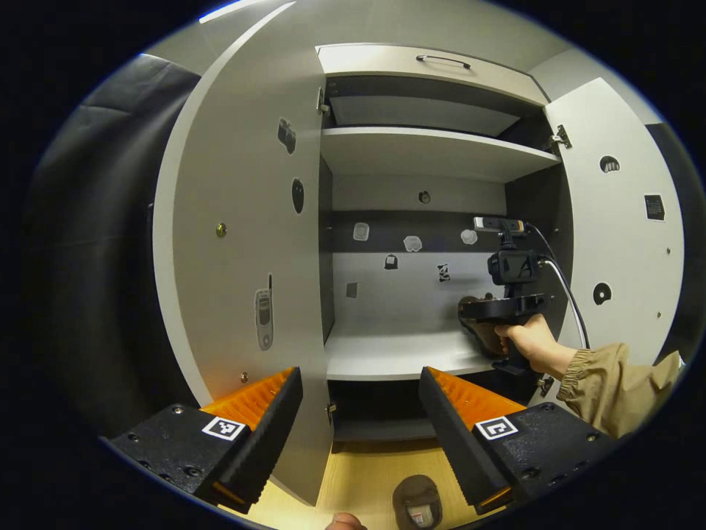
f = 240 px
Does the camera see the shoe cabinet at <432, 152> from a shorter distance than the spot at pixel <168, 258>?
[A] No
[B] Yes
A
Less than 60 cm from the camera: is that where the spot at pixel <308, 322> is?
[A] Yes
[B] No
A
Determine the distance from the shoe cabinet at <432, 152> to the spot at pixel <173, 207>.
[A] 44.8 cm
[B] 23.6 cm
A
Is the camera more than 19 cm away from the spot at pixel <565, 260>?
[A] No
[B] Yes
B
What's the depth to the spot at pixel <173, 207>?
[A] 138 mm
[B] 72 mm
B
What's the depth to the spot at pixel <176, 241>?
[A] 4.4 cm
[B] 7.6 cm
B
